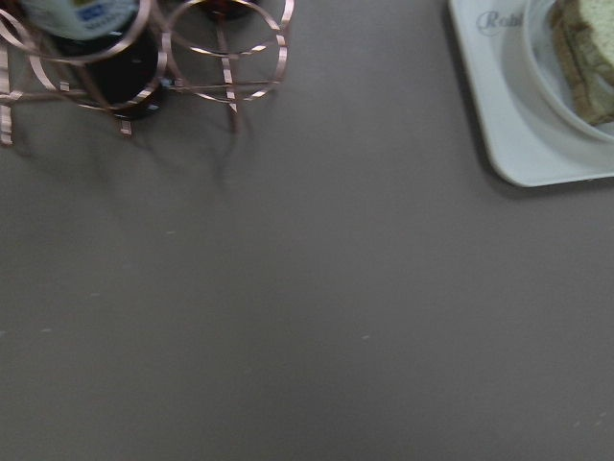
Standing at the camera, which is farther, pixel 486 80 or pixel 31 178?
pixel 486 80

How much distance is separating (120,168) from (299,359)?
0.693 ft

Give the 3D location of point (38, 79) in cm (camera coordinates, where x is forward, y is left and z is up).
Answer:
(36.3, 21.9, 12.6)

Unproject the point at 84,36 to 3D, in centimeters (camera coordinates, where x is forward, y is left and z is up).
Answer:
(25.5, 12.7, 11.2)

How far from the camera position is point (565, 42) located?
17.23 inches

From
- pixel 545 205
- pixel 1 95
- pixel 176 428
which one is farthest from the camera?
pixel 545 205

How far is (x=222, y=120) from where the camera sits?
383 mm

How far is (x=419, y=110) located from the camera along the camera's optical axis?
1.365 feet

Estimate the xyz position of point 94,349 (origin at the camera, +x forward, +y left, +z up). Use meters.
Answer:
(0.334, 0.159, -0.087)

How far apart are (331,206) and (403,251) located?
7.3 centimetres

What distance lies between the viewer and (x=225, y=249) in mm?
363

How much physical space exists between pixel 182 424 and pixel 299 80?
302 millimetres

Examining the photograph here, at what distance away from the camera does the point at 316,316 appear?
14.38 inches

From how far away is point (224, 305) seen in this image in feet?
1.17

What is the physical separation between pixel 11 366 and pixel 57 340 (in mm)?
35

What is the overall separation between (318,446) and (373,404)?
0.05 metres

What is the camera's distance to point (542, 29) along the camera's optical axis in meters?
0.46

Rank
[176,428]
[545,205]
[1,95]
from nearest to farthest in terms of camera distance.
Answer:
[176,428]
[1,95]
[545,205]

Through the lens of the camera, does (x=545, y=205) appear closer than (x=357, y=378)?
No

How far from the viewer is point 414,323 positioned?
378 millimetres

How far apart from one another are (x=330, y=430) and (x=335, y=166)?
0.22m

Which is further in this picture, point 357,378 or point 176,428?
point 357,378

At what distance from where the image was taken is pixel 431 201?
40.1 cm
